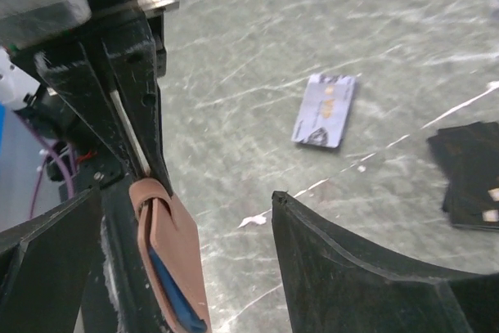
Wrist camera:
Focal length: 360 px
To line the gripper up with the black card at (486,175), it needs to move 276 millimeters right.
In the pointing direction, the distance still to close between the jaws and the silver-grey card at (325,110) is 234 millimeters.
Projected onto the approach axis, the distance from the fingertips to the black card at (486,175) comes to 116 millimeters.
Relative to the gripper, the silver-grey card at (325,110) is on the right.
